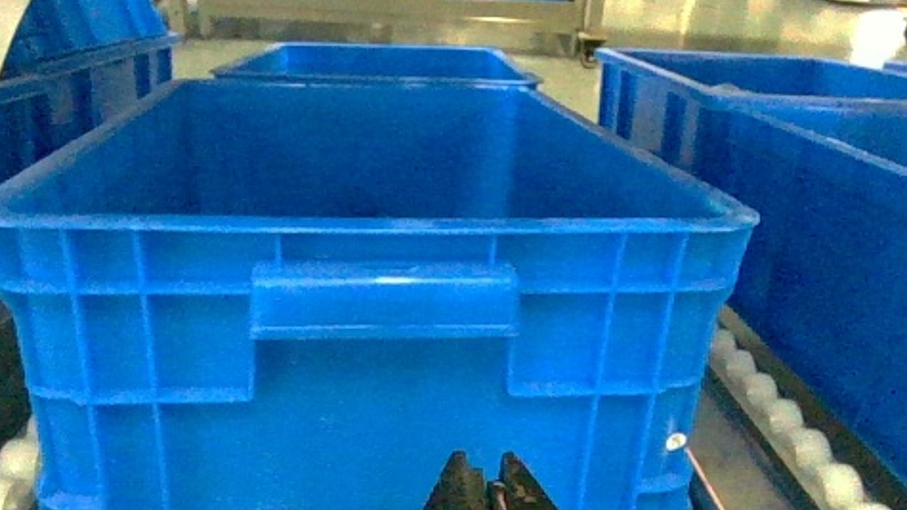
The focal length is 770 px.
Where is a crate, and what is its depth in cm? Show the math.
Position in the image: (361, 287)
Endpoints: (17, 326), (727, 295)
Span in pixels = √((727 - 17)² + (326 - 295)²) = 711 px
Real span ≈ 29.2 cm
Depth = focal length × real span / span in pixels = 770 × 29.2 / 711 = 31.6 cm
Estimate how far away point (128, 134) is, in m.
0.482
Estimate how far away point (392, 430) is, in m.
0.336
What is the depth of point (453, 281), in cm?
29.5
